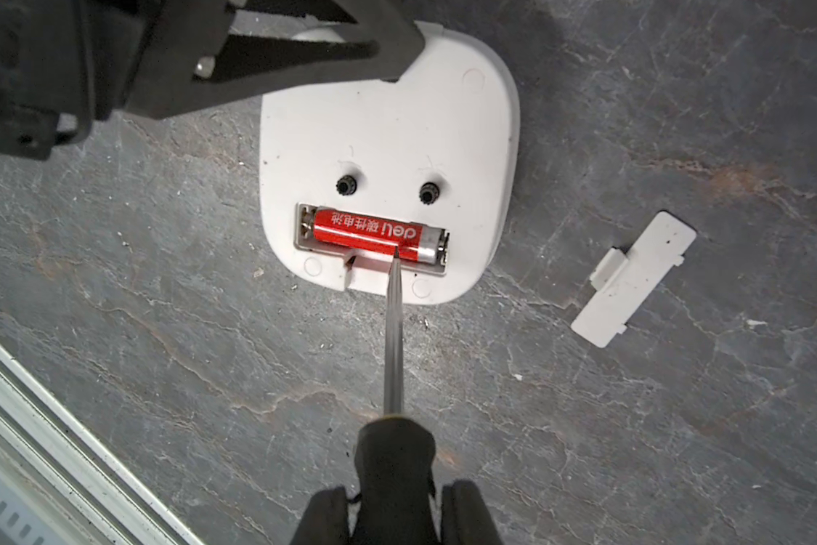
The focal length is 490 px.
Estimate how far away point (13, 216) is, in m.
0.262
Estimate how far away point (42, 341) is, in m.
0.283
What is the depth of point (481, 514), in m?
0.070
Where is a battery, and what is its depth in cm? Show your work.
Position in the image: (342, 229)
Endpoints: (303, 221), (445, 248)
Span in pixels = √((445 − 303)² + (248 − 221)²) = 145 px
Actual span ≈ 5.5 cm
Distance = focal length × actual span / span in pixels = 490 × 5.5 / 145 = 18.6 cm
